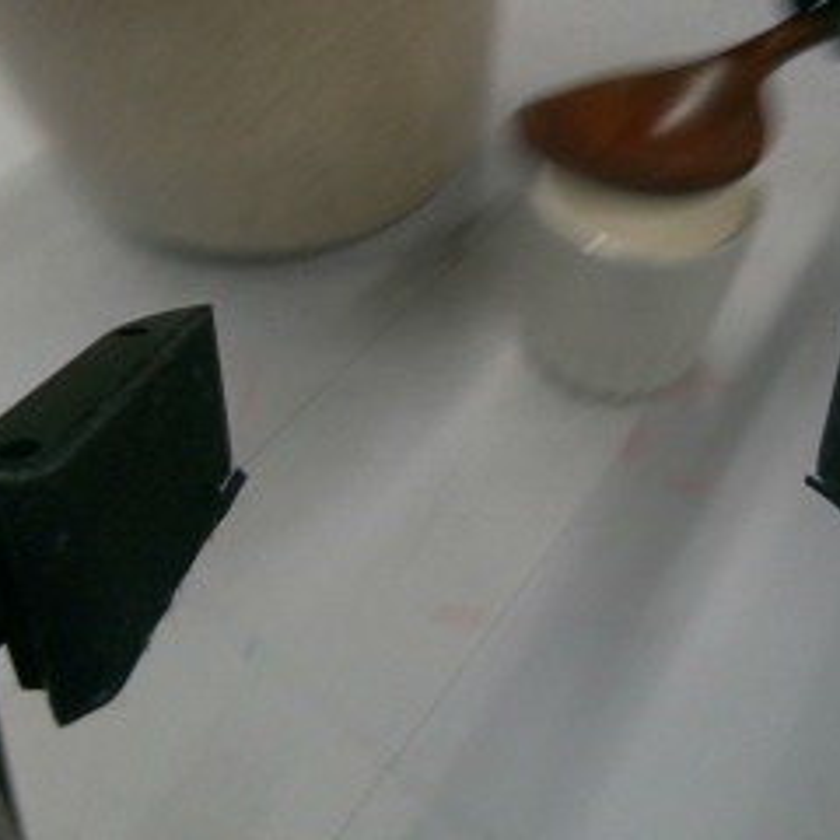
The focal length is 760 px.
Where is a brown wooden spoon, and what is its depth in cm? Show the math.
Position in the image: (659, 131)
Opposite edges: (677, 68), (716, 188)
Span in the image = √((716 - 677)² + (188 - 68)²) = 126 px
Real span ≈ 3.1 cm
Distance from the camera = focal length × real span / span in the image = 760 × 3.1 / 126 = 18.7 cm
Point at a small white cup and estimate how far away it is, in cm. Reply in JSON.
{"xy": [631, 253], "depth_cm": 19.5}
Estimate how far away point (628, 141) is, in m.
0.193
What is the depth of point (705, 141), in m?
0.189
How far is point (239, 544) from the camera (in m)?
0.223
